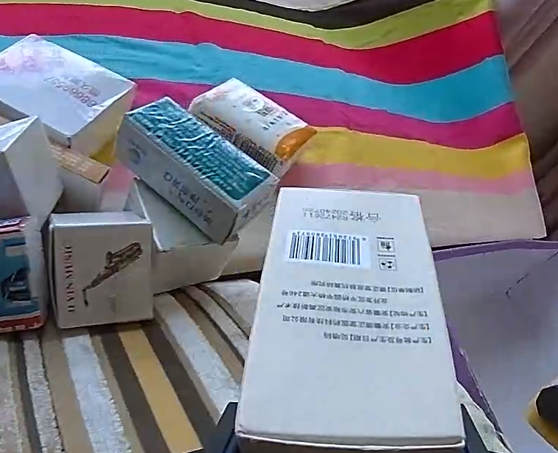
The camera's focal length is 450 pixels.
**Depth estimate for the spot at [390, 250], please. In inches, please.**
4.8 in

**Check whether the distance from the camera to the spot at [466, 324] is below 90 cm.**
Yes

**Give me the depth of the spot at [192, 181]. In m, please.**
0.180 m

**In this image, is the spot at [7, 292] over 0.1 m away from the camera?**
Yes

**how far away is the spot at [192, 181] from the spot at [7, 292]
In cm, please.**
8.4 cm

